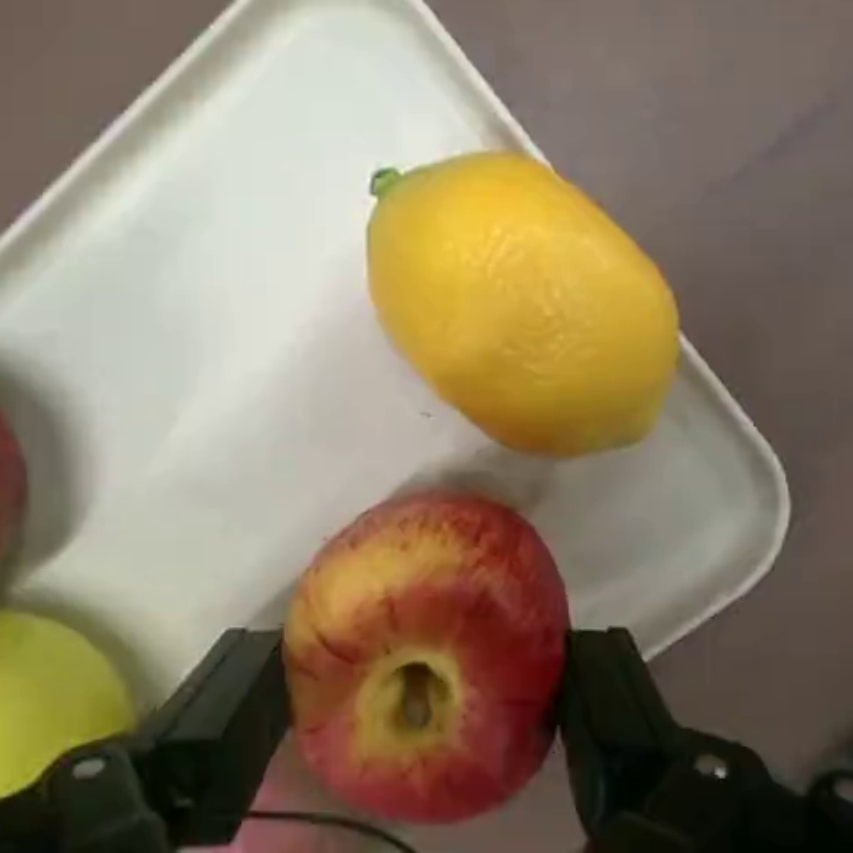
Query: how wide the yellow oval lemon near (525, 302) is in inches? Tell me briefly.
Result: Probably around 2.2 in.
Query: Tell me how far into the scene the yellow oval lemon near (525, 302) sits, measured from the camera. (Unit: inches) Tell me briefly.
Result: Approximately 5.8 in.
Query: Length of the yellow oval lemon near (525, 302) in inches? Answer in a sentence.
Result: My estimate is 3.7 in.
